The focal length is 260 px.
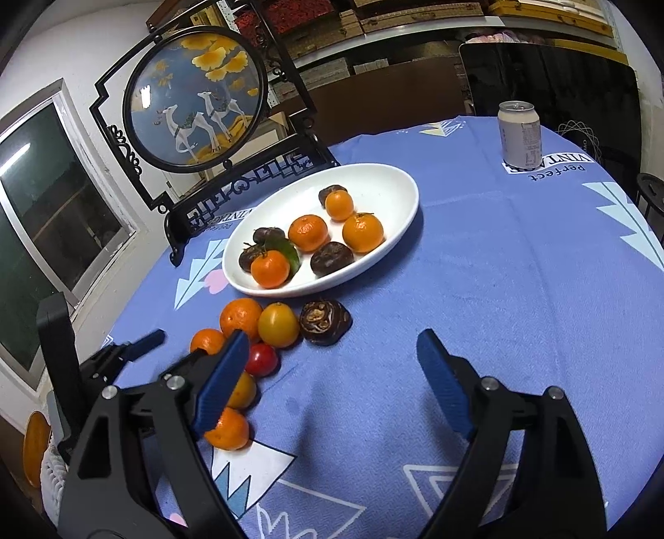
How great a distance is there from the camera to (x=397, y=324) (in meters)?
0.194

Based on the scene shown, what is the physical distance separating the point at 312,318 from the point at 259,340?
0.193 ft

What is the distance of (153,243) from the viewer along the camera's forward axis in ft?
3.853

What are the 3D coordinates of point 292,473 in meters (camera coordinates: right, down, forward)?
(-0.028, 0.147, 0.132)

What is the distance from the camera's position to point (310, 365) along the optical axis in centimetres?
19.7

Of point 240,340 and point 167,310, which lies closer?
point 240,340

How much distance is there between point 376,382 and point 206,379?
0.128 metres

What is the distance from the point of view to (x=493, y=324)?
0.516 feet

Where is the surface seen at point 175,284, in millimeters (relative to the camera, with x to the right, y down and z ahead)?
(-283, 39, 398)

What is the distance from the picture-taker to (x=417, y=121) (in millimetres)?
925

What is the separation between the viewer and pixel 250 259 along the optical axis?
290 mm

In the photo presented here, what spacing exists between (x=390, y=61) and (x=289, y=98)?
523mm

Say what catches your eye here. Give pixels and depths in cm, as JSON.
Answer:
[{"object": "black-framed round picture stand", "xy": [194, 95], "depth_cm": 35.1}, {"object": "blue patterned tablecloth", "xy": [498, 270], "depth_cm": 18.7}, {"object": "yellow fruit", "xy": [279, 324], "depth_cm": 20.2}, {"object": "drink can", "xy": [520, 135], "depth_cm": 23.2}, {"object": "dark brown fruit", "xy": [326, 321], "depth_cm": 20.0}, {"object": "white oval plate", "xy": [398, 186], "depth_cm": 30.3}]

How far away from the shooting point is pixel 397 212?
0.283m

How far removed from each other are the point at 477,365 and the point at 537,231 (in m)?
0.154

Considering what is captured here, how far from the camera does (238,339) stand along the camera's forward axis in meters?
0.101

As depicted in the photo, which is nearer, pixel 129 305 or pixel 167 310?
pixel 167 310
